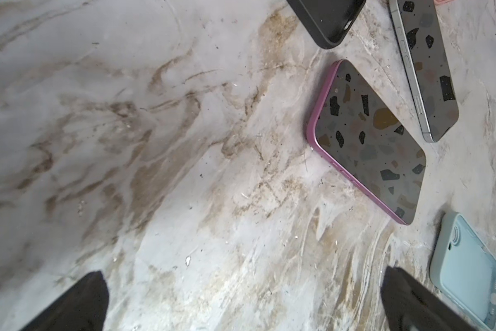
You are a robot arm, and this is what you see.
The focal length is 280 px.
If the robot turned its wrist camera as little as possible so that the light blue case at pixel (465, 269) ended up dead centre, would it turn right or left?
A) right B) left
A)

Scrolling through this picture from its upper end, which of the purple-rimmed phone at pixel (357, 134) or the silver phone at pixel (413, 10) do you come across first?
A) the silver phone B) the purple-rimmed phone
A)

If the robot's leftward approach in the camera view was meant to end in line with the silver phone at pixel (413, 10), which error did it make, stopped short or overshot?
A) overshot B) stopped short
A)

